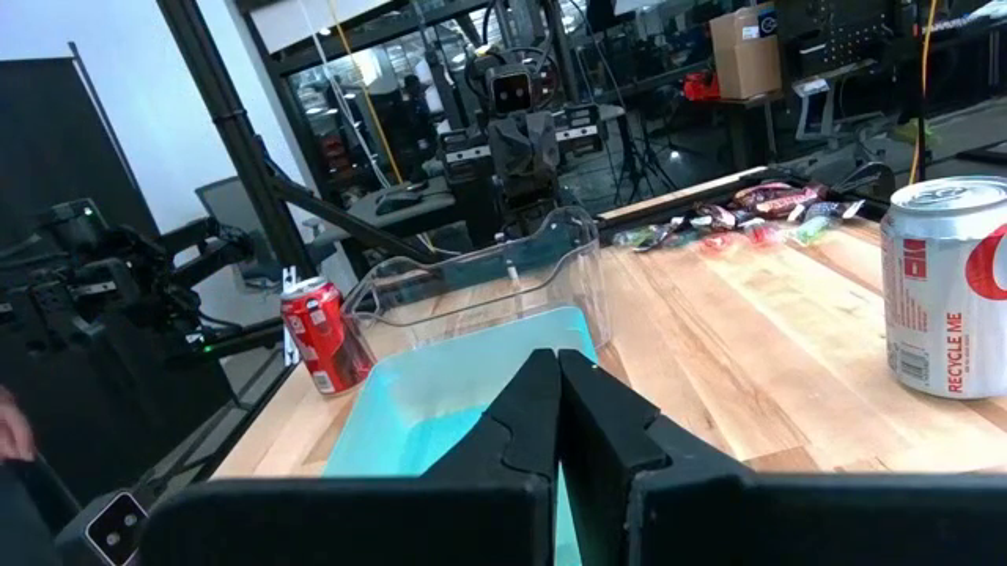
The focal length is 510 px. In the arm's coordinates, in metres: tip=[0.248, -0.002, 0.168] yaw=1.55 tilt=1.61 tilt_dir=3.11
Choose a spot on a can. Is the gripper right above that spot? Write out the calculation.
Can: at (946, 219)
Going straight down, the gripper lands: below the image
Error right in the image ≈ 0.209 m
Error up in the image ≈ 0.169 m
Image right, in the arm's axes = (cos(yaw), sin(yaw)) = (cos(1.55), sin(1.55)) = (0.021, 1.000)
Image up, in the arm's axes = (-sin(yaw), cos(yaw)) = (-1.000, 0.021)
Move = error right × image right + error up × image up = 0.209 × (0.021, 1.000) + 0.169 × (-1.000, 0.021) = (-0.165, 0.213) m
New position = tip + move = (0.248, -0.002) + (-0.165, 0.213) = (0.083, 0.211) m
Distance to move = √((-0.165)² + 0.213²) = 0.269 m
Lined up (within 0.02 m)? 0.269 ≥ 0.02, so no
